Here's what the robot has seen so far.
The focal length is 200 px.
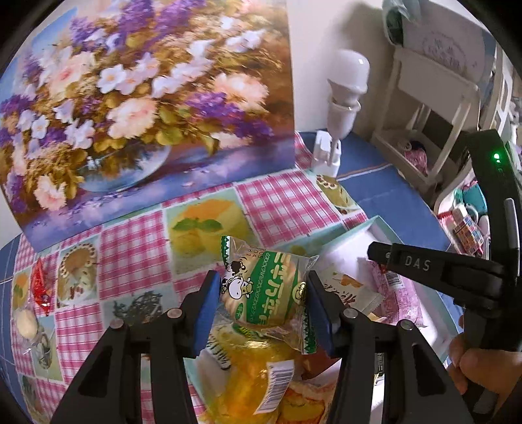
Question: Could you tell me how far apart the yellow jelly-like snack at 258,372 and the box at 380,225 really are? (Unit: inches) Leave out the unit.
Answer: 9

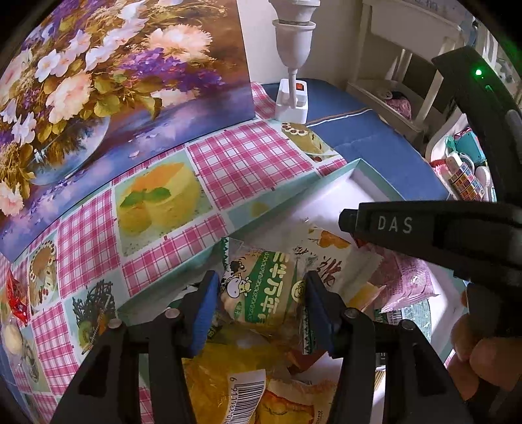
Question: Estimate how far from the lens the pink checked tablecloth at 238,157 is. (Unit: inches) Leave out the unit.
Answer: 9

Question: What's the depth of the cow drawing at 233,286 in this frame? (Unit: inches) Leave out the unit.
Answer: 4

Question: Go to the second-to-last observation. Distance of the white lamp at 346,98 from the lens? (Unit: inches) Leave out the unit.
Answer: 6

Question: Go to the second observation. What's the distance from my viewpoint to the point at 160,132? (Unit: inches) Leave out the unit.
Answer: 9

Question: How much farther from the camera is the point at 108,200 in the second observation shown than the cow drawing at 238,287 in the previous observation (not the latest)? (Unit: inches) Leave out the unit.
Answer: 4

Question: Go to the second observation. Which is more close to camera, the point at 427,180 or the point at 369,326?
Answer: point at 369,326

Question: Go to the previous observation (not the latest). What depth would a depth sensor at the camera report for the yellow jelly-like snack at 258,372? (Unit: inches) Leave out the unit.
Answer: 5

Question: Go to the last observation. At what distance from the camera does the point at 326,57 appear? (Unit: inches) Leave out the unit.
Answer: 13

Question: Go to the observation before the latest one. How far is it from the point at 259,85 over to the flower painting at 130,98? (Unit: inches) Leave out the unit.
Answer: 7

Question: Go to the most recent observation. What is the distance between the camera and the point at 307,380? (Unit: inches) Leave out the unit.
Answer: 5

